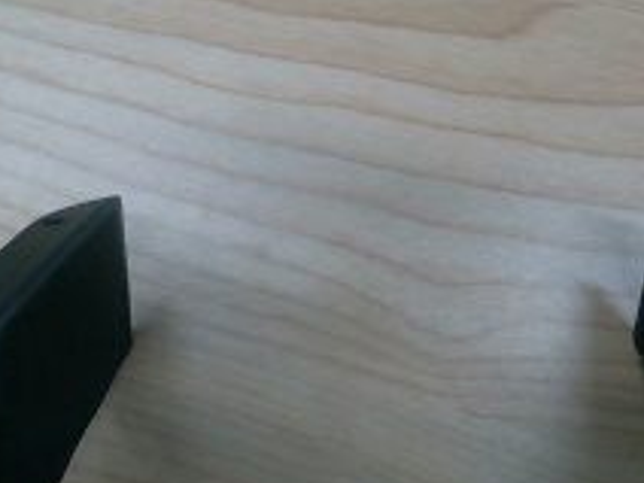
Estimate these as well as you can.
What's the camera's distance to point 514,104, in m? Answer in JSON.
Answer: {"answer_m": 0.120}
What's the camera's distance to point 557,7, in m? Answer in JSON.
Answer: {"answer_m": 0.130}
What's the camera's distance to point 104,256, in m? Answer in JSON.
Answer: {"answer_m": 0.081}
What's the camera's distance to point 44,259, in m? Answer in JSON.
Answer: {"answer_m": 0.070}
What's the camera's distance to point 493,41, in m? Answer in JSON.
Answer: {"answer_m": 0.126}
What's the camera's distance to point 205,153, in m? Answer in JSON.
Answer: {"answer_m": 0.116}
